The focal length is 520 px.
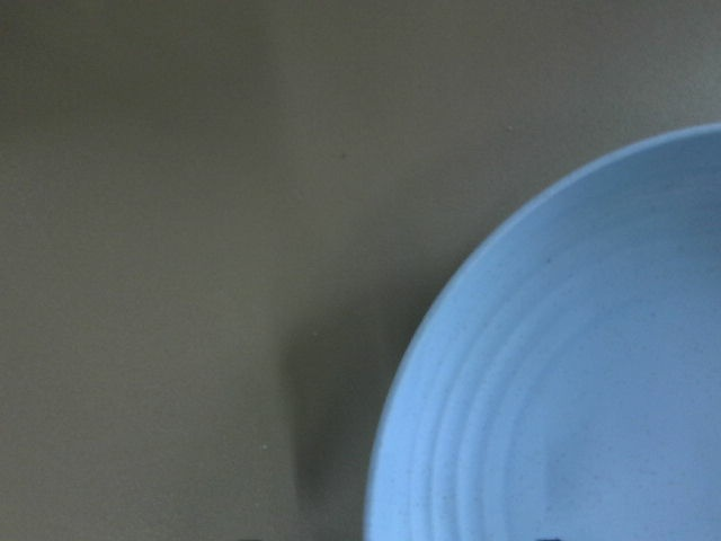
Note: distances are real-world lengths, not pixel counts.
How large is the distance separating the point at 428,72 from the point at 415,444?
119 millimetres

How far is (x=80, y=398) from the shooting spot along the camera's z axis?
0.170 metres

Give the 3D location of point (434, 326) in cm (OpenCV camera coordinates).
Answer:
(2.0, 1.5, 14.5)

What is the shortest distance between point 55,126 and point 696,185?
203 millimetres

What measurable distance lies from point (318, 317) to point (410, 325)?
0.031m

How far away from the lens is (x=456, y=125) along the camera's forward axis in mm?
175

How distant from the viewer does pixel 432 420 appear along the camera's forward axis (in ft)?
0.506

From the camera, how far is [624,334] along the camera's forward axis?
17.1 centimetres

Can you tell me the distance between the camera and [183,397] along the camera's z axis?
17.1 centimetres

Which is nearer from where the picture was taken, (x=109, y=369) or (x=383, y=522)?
(x=383, y=522)

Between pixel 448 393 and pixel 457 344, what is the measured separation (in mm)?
16

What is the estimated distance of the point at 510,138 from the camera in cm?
17.5

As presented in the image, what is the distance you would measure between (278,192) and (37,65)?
0.295ft

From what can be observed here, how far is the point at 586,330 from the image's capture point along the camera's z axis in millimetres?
170

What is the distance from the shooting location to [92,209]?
0.563ft

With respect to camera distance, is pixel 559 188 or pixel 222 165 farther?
pixel 222 165

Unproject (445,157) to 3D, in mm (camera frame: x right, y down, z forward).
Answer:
(28, -39, 175)

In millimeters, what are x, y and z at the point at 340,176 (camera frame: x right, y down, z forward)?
(-7, -32, 174)

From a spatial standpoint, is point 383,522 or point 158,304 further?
point 158,304

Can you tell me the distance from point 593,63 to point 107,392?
195 mm

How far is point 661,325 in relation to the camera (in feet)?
0.563
